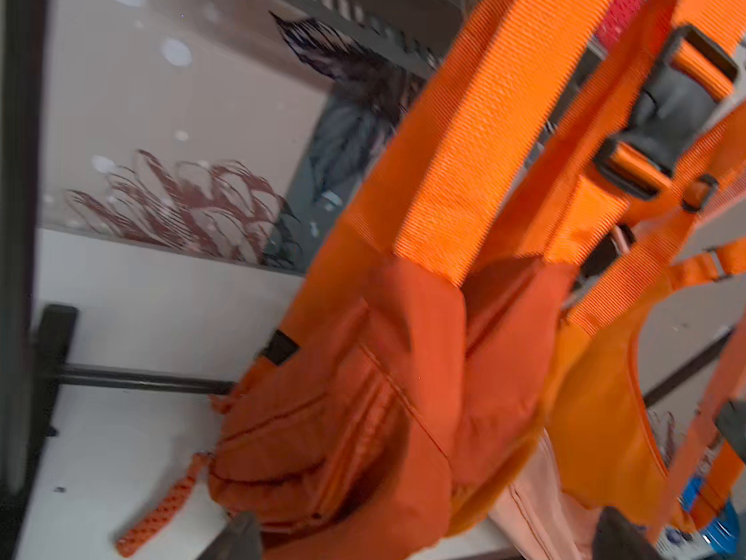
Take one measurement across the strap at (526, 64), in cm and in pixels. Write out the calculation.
Actual size ≈ 3.5 cm
Edges: (490, 44), (564, 85)
Size in the image = √((564 - 490)² + (85 - 44)²) = 85 px
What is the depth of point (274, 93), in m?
0.498
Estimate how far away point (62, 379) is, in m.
0.368
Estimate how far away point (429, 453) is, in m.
0.202
